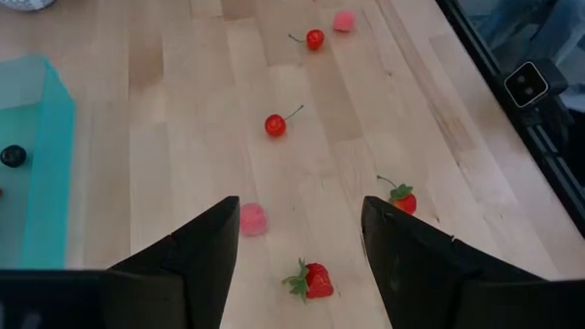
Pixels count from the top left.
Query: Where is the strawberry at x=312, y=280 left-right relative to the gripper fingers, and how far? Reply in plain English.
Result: Measured sideways from the fingers, the position of the strawberry at x=312, y=280 is 2.5 centimetres right.
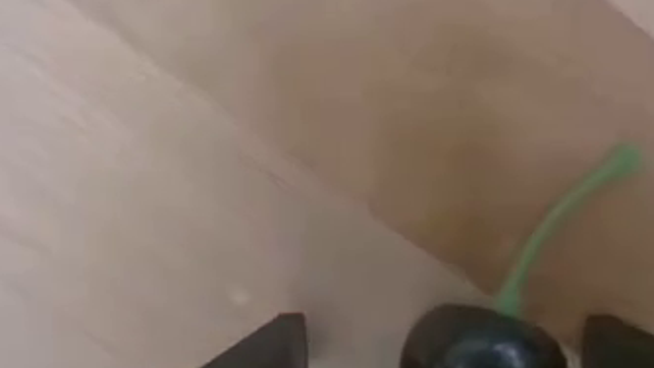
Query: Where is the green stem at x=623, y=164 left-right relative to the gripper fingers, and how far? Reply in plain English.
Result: Measured sideways from the fingers, the position of the green stem at x=623, y=164 is 2.6 centimetres right.
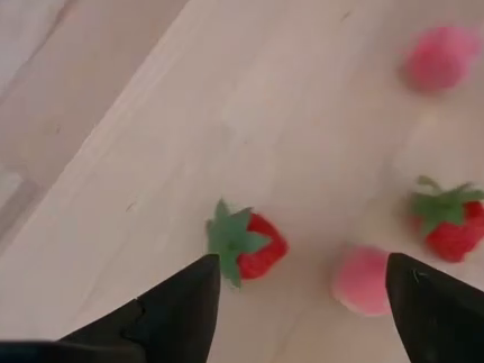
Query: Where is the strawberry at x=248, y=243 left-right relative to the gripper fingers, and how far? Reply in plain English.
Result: Measured sideways from the fingers, the position of the strawberry at x=248, y=243 is 1.5 centimetres left.
